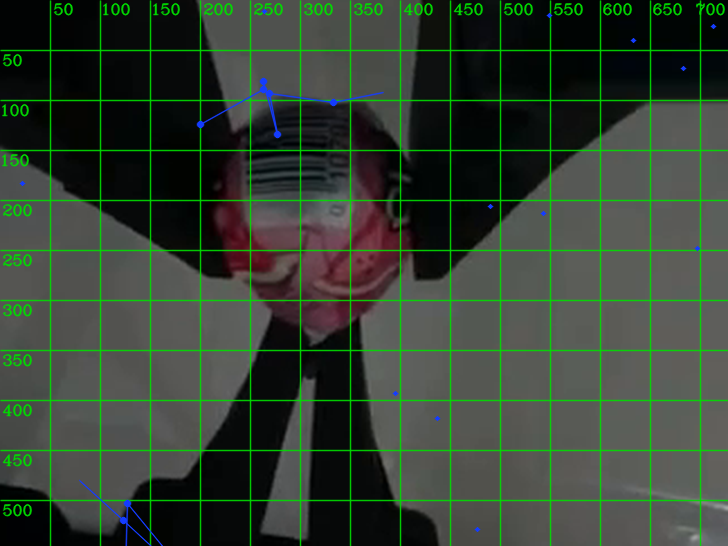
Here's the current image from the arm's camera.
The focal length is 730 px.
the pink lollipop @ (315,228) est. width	26 millimeters
